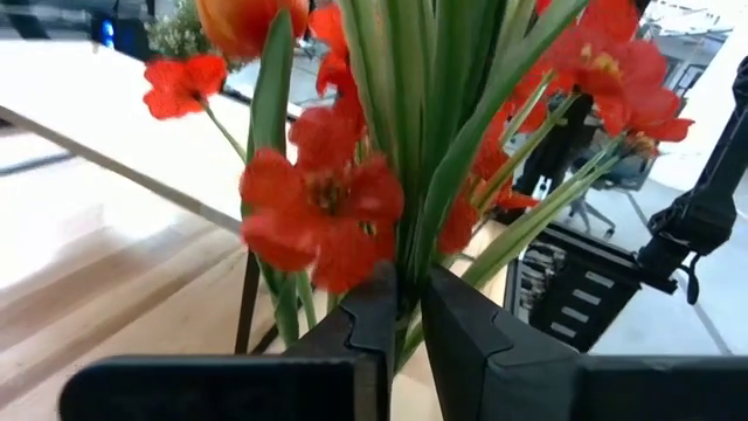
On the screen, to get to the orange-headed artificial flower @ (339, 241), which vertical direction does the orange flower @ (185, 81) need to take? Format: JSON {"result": "down"}
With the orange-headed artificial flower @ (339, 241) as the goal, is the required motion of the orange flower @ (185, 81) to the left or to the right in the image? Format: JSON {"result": "right"}
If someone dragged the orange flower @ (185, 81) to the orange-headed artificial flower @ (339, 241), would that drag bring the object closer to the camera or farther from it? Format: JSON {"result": "closer"}
